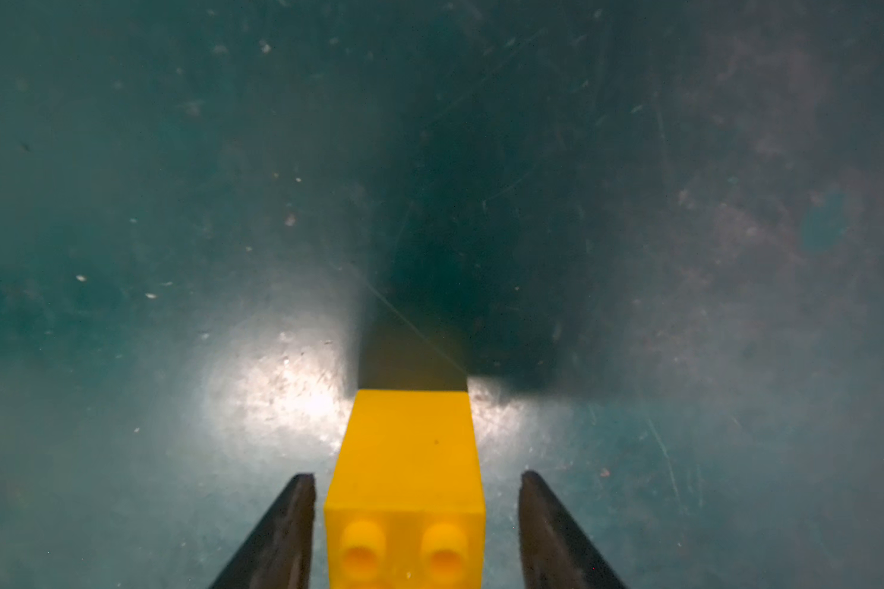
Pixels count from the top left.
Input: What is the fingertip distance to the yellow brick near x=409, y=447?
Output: Approximately 1.5 centimeters
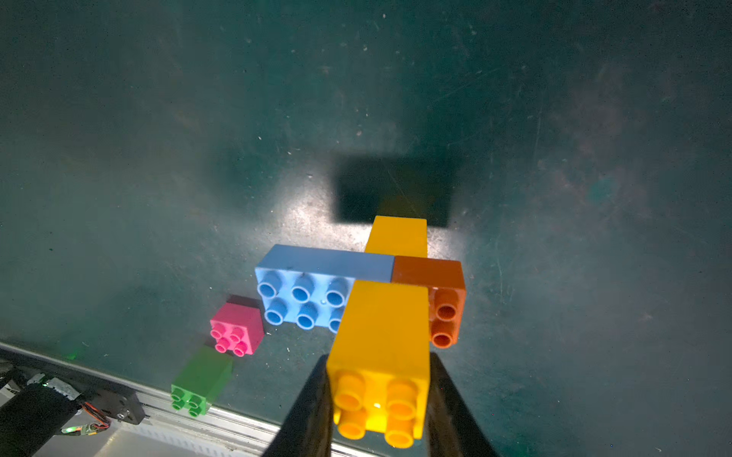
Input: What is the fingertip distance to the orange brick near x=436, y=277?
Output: Approximately 4.1 centimeters
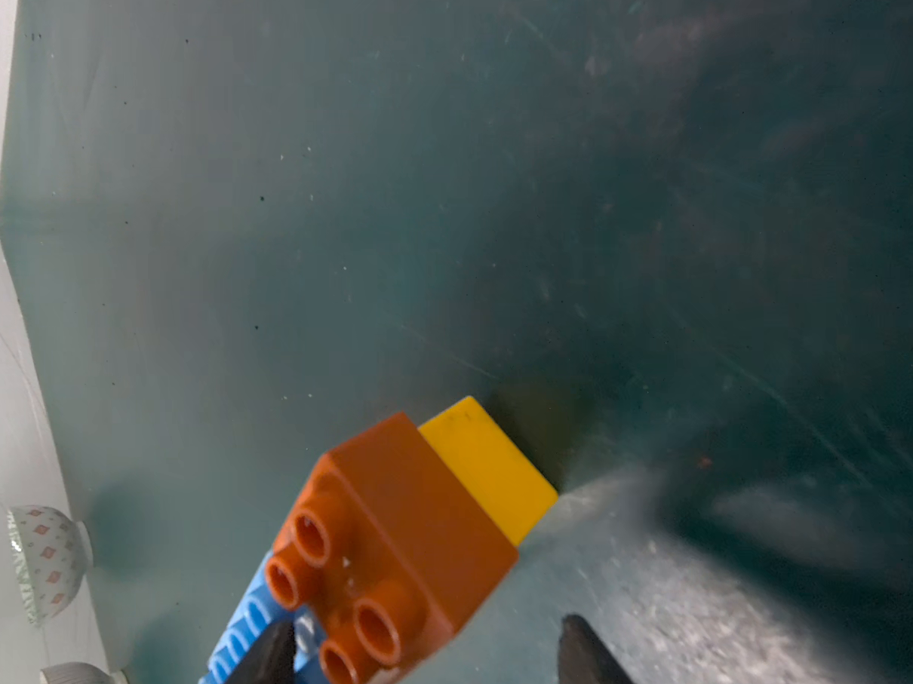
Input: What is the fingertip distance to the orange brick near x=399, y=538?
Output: Approximately 2.8 centimeters
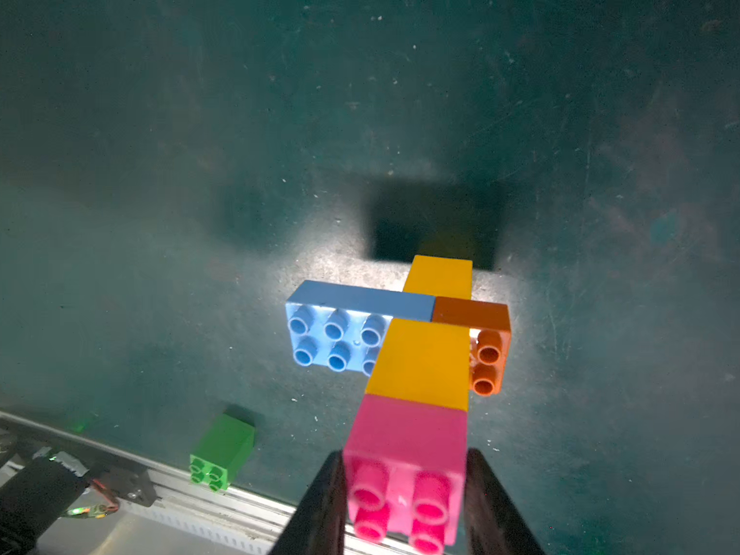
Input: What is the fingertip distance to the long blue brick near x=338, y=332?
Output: Approximately 6.2 centimeters
